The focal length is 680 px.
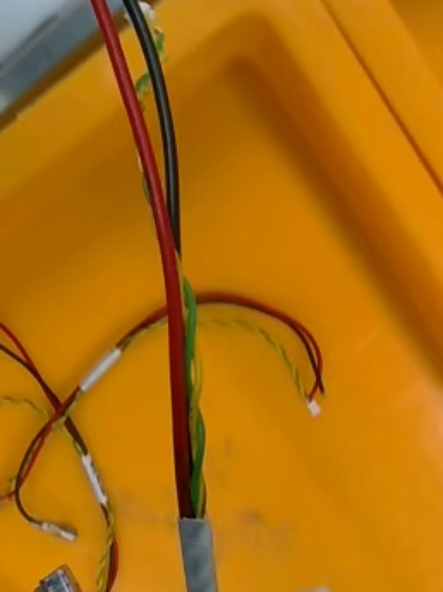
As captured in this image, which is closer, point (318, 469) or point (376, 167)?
point (376, 167)

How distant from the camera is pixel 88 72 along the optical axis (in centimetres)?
20.3

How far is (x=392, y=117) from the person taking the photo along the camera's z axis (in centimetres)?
20.5

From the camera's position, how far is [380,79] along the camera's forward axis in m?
0.203

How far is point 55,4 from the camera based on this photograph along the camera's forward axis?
0.257 metres

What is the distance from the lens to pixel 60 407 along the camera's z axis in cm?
28.5

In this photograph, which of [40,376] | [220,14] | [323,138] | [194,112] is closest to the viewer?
[220,14]

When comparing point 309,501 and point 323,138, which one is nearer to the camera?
point 323,138

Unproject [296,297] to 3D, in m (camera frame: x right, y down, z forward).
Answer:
(0.031, 0.001, 0.281)

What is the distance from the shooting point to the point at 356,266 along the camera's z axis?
27.8cm

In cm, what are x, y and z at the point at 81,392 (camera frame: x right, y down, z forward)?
(-5.9, 4.1, 28.5)

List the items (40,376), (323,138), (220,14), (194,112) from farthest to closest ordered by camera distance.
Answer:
(40,376) > (194,112) > (323,138) > (220,14)

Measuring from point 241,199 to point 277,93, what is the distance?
4.3cm

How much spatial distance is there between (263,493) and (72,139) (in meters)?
0.175

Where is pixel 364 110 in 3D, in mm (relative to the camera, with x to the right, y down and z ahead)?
(43, -55, 204)

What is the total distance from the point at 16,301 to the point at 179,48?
0.133 meters

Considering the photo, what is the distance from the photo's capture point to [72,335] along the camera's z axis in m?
0.285

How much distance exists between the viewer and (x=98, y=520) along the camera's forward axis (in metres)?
0.302

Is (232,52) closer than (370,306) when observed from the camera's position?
Yes

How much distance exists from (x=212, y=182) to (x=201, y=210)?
12 millimetres

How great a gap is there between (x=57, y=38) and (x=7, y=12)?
2.8 centimetres

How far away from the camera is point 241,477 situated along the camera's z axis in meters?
0.297

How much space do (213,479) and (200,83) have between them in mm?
167
